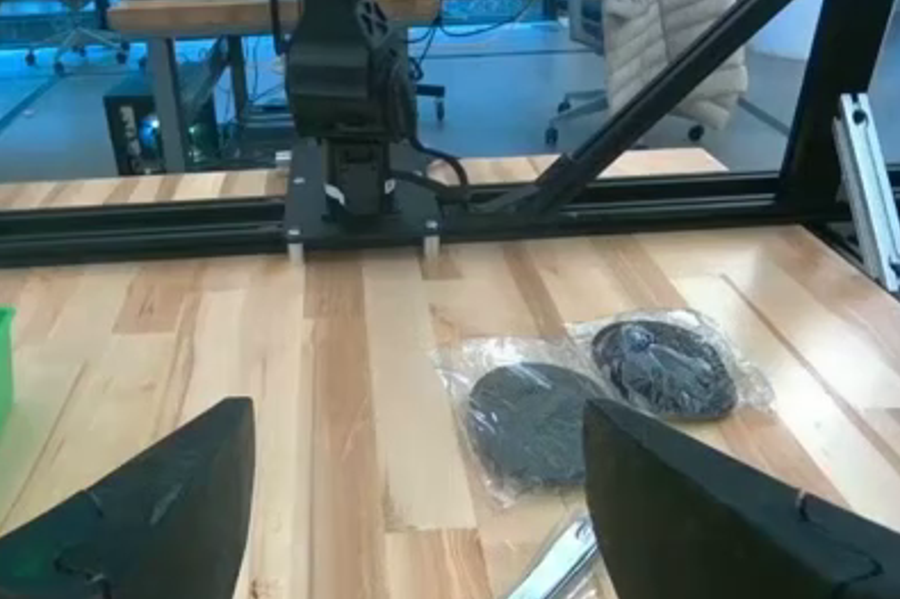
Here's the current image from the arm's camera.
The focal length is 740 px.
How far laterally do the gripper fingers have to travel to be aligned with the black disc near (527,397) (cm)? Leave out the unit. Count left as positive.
-8.1
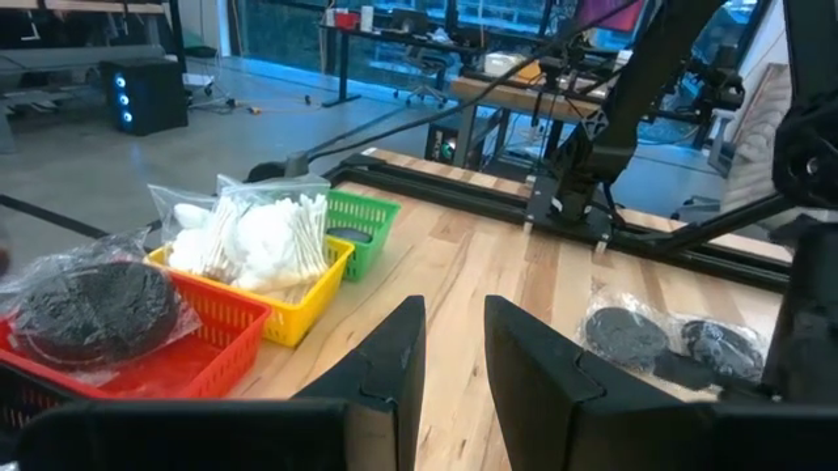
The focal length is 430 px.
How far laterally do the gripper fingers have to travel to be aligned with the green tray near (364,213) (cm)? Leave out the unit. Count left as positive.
+8.3
